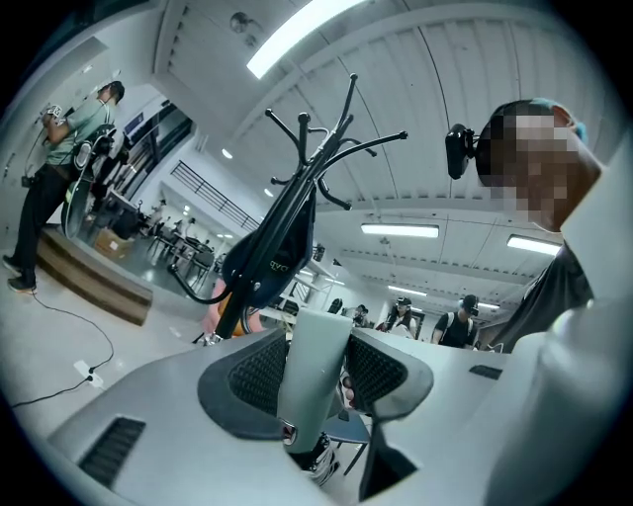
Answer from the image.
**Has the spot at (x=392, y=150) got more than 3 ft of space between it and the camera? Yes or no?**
Yes

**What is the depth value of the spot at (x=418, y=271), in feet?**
11.0

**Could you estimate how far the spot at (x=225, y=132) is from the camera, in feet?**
5.8

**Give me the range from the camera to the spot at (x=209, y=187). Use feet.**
17.8

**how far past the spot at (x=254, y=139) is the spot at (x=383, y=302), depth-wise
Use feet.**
8.7

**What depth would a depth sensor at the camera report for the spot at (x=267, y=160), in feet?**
7.5

